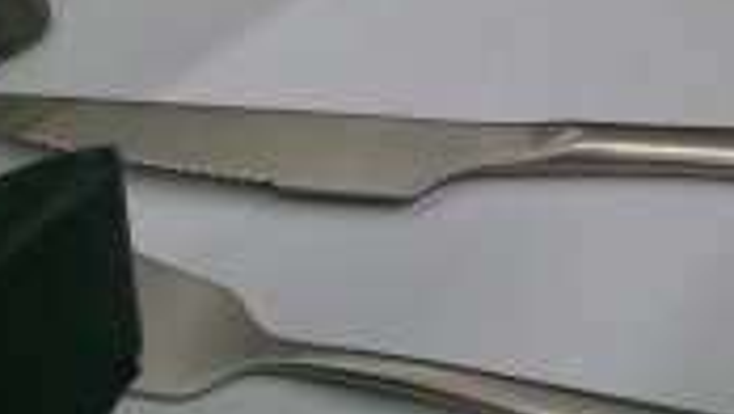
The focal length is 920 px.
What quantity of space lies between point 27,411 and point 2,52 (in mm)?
152

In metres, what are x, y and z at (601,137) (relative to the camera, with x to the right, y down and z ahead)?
(0.051, -0.015, 0.194)

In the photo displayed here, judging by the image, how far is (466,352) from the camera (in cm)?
16.4

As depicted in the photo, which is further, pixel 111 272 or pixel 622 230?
pixel 622 230

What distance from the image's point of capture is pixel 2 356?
0.07 meters

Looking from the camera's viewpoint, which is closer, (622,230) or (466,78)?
(622,230)

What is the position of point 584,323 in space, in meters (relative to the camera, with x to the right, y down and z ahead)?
(0.040, 0.021, 0.168)

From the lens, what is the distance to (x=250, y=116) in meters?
0.20

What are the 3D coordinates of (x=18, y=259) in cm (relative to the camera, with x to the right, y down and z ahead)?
(-2.5, 0.4, 7.0)

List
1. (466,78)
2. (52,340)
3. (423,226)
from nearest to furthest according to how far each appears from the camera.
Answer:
(52,340) → (423,226) → (466,78)

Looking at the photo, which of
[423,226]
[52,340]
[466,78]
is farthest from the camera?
[466,78]

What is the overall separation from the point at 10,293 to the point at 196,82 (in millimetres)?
141

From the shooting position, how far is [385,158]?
0.19 m

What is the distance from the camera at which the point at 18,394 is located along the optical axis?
0.238ft

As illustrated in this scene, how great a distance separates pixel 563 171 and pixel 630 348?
0.140 feet

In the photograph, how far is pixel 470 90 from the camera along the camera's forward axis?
207mm

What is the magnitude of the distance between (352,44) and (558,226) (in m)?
0.07

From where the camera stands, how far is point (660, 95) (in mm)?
207

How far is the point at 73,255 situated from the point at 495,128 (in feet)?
0.43

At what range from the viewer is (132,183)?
187 millimetres

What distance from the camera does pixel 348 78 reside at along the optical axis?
208 millimetres

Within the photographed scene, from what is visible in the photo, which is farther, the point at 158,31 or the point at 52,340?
the point at 158,31

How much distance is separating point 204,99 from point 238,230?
38 mm
